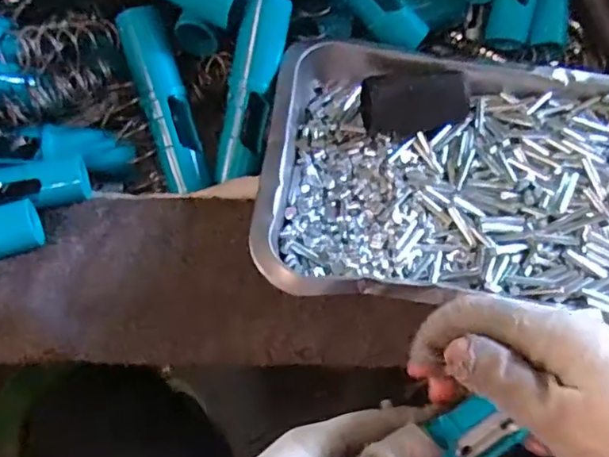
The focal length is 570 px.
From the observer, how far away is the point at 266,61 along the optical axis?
0.371 m

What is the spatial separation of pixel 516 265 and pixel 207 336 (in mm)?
191

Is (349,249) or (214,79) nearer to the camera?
(349,249)

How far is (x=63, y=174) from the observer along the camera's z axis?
1.162ft

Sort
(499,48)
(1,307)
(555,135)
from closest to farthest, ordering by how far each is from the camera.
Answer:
(1,307) → (555,135) → (499,48)

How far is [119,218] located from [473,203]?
0.216 m

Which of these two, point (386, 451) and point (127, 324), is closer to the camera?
point (386, 451)

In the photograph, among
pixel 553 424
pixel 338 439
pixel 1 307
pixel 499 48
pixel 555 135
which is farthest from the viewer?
pixel 499 48

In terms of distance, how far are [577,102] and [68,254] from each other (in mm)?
334

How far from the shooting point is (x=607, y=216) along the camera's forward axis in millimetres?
339

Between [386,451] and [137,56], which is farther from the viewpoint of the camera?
[137,56]

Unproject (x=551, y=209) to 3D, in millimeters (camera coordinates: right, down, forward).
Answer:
(147, -11, 340)

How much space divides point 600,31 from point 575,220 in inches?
7.76

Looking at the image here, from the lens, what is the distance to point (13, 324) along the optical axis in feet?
1.099

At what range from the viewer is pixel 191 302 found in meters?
0.351

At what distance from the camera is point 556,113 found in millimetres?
373

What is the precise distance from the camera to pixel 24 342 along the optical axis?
33.9 cm

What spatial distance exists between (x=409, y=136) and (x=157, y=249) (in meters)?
0.174

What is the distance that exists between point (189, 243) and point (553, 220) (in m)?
0.223

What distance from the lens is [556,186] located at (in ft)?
1.122

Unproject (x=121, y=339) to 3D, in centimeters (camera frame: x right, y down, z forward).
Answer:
(-11.0, 6.7, 33.7)

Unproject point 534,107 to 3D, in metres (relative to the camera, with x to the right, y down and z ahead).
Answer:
(0.149, -0.078, 0.375)

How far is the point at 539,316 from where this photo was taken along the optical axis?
0.779 ft
